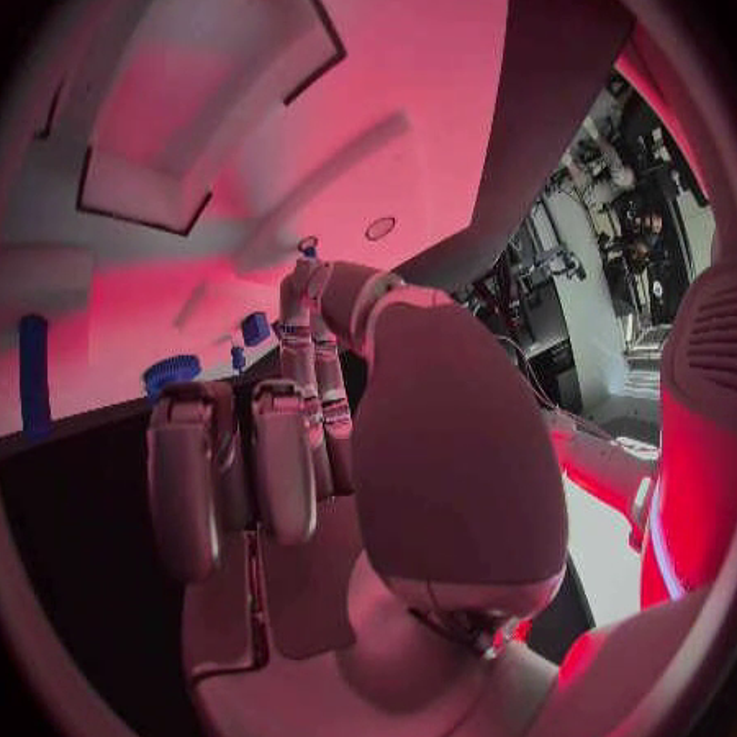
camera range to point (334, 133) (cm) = 6.7
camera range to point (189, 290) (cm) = 10.2
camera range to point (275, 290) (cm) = 15.4
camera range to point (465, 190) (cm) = 14.1
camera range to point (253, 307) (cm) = 15.8
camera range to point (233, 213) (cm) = 7.8
